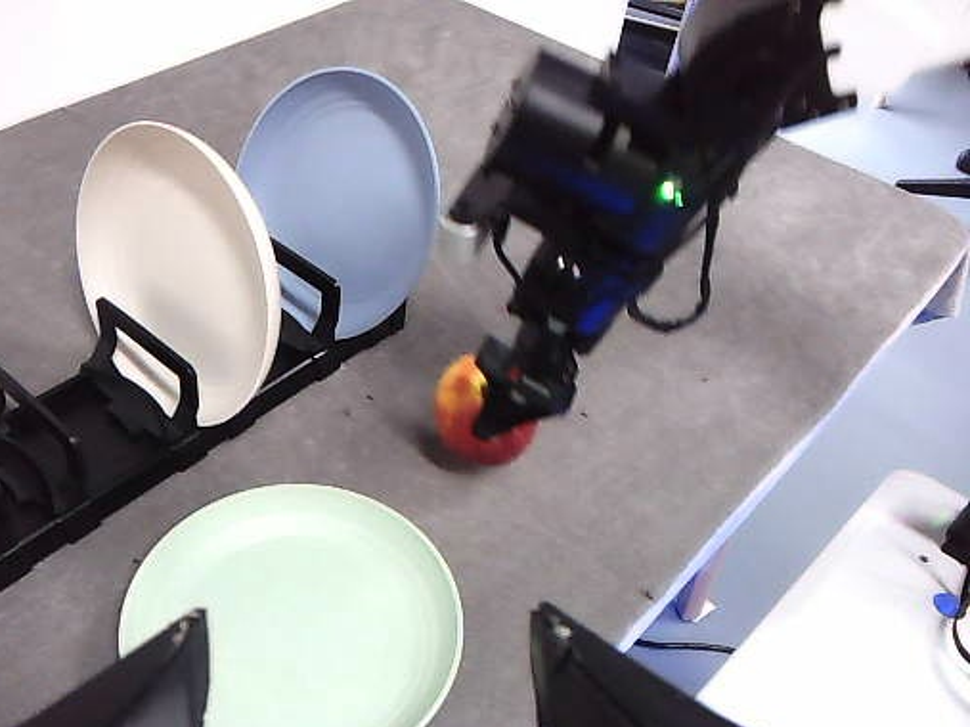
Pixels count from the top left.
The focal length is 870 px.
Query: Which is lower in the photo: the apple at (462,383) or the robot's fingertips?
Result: In the photo, the robot's fingertips appear lower than the apple at (462,383).
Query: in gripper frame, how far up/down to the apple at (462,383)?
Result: Go 7.7cm down.
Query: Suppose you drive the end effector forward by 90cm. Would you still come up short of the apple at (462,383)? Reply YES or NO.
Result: NO
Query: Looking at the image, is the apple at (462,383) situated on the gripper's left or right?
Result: Right, as far as I can tell.
